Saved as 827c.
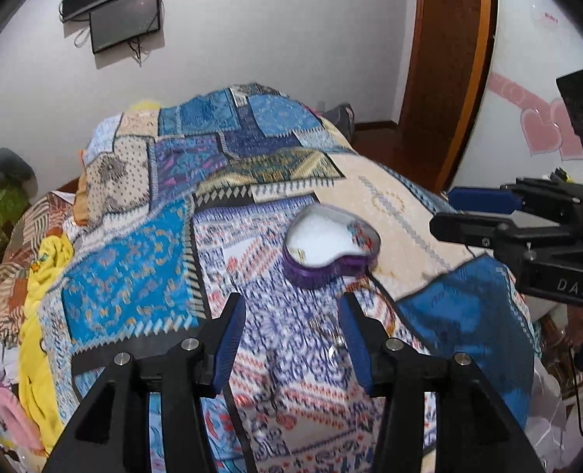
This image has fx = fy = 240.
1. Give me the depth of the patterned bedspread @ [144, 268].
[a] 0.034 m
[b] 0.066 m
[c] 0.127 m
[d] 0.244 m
[d] 0.244 m
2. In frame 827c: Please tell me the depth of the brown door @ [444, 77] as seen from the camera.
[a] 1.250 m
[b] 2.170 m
[a] 1.250 m
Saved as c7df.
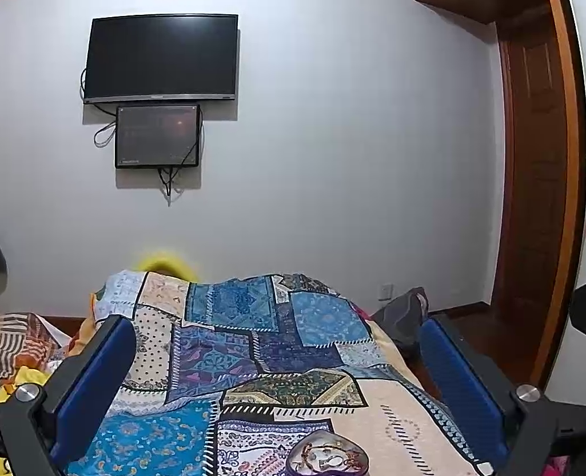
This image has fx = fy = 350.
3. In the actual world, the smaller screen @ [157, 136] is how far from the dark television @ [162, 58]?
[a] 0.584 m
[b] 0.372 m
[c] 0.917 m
[b] 0.372 m
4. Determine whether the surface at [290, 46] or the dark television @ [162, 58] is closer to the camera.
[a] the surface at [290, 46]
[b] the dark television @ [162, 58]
[b] the dark television @ [162, 58]
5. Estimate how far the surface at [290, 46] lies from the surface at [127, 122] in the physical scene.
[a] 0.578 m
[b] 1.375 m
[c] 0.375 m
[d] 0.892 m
[d] 0.892 m
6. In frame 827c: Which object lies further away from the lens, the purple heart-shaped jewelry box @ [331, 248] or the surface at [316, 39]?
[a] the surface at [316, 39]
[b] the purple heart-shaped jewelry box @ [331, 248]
[a] the surface at [316, 39]
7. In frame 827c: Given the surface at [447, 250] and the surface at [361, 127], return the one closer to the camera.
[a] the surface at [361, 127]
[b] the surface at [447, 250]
[b] the surface at [447, 250]
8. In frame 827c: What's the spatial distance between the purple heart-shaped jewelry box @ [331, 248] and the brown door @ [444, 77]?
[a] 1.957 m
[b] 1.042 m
[a] 1.957 m
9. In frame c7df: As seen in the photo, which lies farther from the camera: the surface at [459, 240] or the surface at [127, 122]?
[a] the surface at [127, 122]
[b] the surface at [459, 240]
[b] the surface at [459, 240]
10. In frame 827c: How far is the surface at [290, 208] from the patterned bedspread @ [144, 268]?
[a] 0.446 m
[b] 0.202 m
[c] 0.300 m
[b] 0.202 m
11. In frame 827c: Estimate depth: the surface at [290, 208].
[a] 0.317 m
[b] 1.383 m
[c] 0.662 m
[a] 0.317 m
